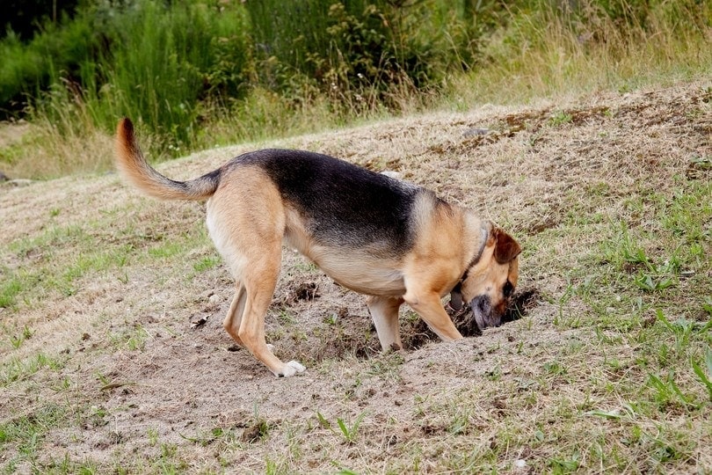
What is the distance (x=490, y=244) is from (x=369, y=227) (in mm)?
803

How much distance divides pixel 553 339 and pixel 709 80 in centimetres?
506

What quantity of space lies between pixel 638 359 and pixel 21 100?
1646 cm

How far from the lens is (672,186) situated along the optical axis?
5914 millimetres

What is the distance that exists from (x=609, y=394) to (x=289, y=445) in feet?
4.92

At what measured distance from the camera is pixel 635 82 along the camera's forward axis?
8820 mm

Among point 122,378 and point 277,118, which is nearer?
point 122,378

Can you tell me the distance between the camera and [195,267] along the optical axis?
22.3ft

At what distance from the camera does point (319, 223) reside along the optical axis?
4.92 metres

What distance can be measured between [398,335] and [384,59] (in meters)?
7.59

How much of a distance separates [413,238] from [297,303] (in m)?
1.32

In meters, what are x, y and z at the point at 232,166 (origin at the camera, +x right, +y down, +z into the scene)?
(-0.79, -0.45, 5.00)

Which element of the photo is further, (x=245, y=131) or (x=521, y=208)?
(x=245, y=131)

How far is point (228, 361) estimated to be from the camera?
5.07 m

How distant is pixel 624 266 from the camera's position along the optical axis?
16.1 feet

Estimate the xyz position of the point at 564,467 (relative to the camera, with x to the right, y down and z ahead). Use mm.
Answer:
(845, 930, 3168)

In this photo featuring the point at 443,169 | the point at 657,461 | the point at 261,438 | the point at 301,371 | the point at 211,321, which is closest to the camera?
the point at 657,461

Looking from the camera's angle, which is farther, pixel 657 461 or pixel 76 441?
pixel 76 441

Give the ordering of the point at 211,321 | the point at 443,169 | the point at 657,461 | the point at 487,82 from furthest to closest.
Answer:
the point at 487,82
the point at 443,169
the point at 211,321
the point at 657,461

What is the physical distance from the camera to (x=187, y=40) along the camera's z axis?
13.9 m

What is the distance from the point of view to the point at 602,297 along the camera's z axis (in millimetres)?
4633

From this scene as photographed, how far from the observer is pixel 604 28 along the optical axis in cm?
1032

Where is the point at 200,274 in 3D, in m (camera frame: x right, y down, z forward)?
(-1.34, 0.31, 6.75)
